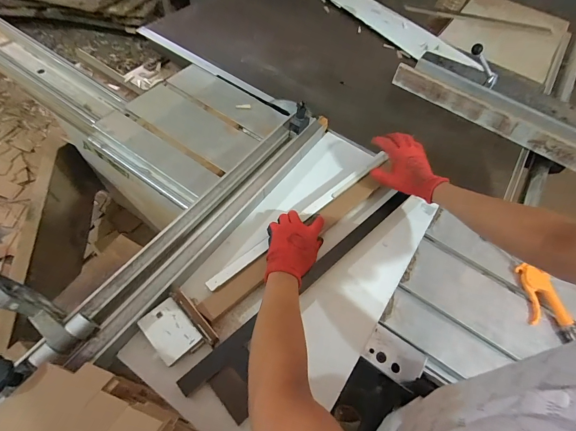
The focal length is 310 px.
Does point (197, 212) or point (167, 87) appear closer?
point (197, 212)

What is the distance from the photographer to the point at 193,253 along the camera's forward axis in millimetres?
602

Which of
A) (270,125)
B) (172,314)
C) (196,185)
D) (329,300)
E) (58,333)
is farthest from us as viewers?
(270,125)

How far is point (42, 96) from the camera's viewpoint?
968mm

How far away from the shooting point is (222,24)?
1132 mm

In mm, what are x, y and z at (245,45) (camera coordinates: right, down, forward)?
(-146, -597, 1102)

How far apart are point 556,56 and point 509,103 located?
550mm

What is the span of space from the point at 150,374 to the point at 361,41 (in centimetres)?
115.3

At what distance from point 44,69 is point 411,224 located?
122.1 cm

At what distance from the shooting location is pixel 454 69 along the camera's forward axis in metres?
0.94

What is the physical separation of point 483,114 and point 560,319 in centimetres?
56.5

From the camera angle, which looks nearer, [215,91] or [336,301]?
[336,301]

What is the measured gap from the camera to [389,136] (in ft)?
2.21

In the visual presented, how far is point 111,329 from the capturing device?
508 mm

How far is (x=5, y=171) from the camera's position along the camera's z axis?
1.70 m

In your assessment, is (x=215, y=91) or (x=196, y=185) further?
(x=215, y=91)

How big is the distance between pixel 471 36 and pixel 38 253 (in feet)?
5.91

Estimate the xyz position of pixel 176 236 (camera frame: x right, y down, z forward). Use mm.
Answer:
(-212, 41, 599)

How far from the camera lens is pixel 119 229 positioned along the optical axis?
153.4 centimetres

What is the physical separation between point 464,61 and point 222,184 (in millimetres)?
897

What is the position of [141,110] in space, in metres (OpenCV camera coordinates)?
(-0.394, -0.282, 0.857)

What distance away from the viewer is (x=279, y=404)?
0.28 meters

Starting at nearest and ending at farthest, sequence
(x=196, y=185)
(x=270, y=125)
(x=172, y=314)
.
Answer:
(x=172, y=314) < (x=196, y=185) < (x=270, y=125)
